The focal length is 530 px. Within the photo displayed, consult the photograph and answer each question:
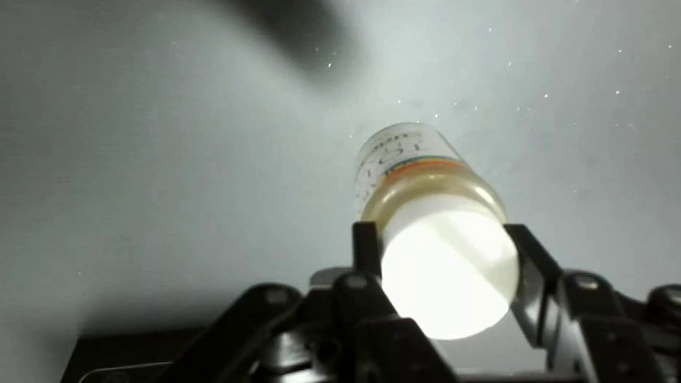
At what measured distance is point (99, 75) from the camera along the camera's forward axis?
1.093 feet

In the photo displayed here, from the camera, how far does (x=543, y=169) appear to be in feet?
1.376

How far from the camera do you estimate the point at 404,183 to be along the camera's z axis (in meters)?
0.167

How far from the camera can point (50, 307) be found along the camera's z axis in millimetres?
406

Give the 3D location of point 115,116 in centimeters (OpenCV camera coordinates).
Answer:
(-14.5, -4.8, 34.7)

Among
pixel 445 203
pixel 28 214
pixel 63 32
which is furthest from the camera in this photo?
pixel 28 214

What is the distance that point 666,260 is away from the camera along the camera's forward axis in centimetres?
48.9

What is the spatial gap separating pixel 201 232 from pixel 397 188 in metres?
0.262

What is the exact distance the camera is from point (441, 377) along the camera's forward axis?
0.086m

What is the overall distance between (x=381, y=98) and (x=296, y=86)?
0.060 m

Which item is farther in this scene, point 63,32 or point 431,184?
point 63,32

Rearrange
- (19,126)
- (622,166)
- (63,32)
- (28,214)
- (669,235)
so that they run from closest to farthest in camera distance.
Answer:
(63,32) < (19,126) < (28,214) < (622,166) < (669,235)

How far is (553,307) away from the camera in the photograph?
13.0 centimetres

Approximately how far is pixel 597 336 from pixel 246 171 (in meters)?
0.308

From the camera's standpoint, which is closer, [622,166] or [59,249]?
[59,249]

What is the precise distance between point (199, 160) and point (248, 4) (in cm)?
11.0

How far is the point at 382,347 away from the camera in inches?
3.71

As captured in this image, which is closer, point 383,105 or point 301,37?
point 301,37

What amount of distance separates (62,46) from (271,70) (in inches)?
4.91

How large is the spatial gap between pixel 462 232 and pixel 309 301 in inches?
1.97

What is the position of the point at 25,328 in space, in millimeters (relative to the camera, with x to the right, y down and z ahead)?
(-242, 105, 412)

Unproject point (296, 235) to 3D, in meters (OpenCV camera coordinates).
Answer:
(-0.034, 0.034, 0.412)

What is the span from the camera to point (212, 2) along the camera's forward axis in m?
0.324
